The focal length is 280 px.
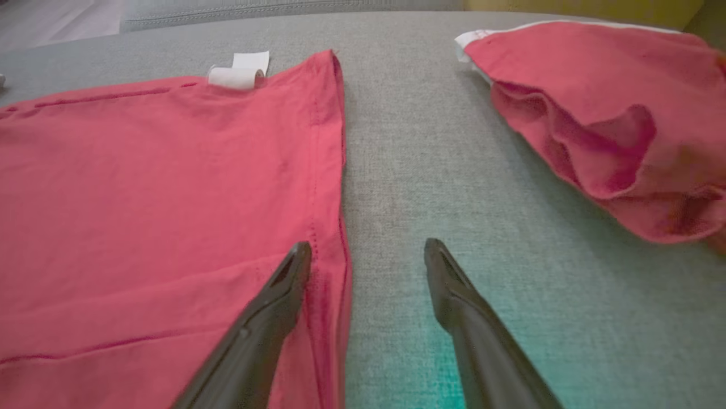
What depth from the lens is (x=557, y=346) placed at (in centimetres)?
9.8

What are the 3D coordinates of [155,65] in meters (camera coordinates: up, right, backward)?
(0.117, -0.150, -0.196)

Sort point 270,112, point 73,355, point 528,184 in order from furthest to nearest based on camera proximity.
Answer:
point 270,112 → point 528,184 → point 73,355

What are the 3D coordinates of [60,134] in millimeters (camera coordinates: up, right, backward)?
(54, -176, -153)

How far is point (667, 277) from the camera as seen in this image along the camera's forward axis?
0.110m

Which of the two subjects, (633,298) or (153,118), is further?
(153,118)

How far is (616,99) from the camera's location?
0.303 feet

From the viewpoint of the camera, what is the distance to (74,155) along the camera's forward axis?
0.145m

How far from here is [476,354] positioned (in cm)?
6.5

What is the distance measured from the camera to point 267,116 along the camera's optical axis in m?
0.151

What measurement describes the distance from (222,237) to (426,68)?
0.165m

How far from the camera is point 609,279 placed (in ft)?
0.360

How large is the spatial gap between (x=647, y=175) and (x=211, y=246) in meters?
0.160

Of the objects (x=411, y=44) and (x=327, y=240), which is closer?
(x=327, y=240)

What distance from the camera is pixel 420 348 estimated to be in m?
0.098

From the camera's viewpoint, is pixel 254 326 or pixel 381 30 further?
pixel 381 30

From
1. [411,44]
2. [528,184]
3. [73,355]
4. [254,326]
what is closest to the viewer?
[254,326]

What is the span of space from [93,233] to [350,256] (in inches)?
4.60

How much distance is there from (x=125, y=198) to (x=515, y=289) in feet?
0.586

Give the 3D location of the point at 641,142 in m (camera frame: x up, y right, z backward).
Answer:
(0.028, 0.091, -0.087)

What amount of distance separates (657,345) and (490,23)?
10.57 inches

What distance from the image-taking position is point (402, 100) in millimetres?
166

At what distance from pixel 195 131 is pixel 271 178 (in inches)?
2.38
